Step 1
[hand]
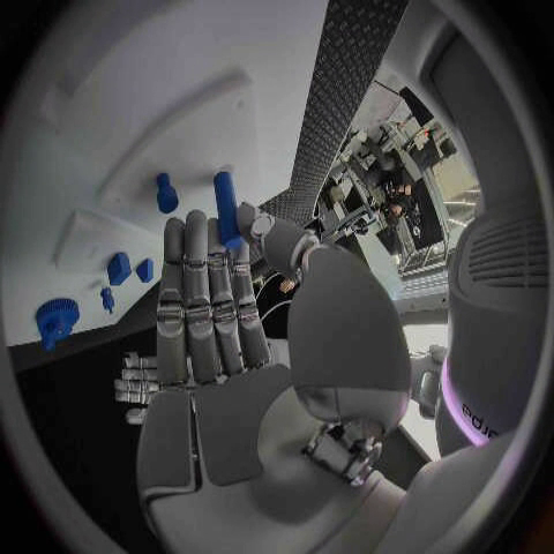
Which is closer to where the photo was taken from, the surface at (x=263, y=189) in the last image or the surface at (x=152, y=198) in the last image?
The surface at (x=152, y=198) in the last image.

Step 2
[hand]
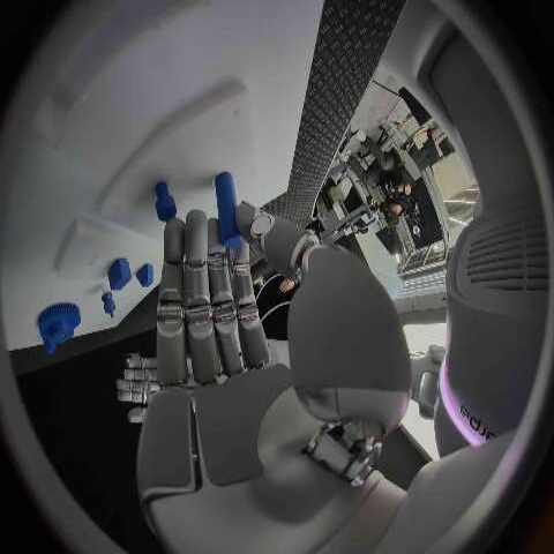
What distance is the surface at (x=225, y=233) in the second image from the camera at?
10.5 centimetres.

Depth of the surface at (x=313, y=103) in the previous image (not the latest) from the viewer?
10.2 centimetres.

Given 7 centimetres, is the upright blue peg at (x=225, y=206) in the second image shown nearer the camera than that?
No.

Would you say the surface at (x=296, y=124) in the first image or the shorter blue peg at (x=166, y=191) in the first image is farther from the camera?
The surface at (x=296, y=124) in the first image.

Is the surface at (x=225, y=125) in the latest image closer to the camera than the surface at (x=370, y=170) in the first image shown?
Yes.

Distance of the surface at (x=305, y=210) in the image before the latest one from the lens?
39.6 centimetres.

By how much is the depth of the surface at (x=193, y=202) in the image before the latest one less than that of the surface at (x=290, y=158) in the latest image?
3.3 centimetres.

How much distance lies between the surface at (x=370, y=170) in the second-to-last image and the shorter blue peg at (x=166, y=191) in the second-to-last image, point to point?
271.2 centimetres.

